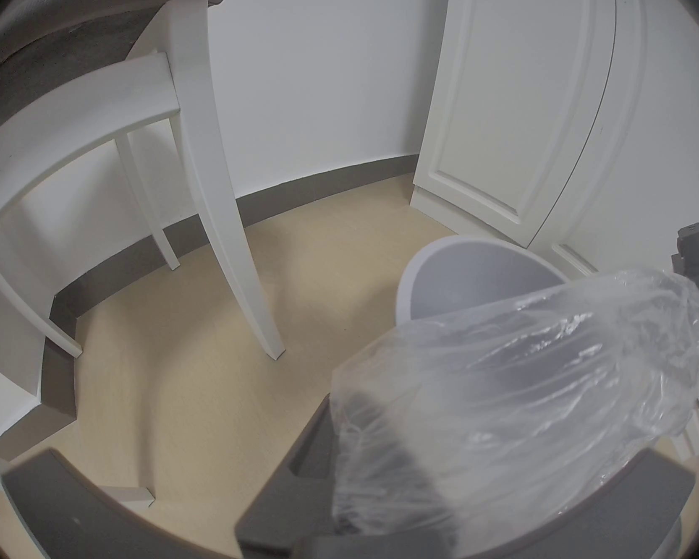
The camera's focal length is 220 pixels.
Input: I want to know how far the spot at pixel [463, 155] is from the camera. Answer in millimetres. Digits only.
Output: 499
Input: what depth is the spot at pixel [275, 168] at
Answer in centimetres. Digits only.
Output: 54.5
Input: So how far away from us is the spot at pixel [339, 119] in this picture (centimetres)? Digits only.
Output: 56.9
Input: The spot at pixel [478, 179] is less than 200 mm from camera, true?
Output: no
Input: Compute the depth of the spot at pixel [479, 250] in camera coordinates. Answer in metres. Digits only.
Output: 0.211
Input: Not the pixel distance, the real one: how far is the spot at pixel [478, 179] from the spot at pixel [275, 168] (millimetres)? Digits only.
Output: 555
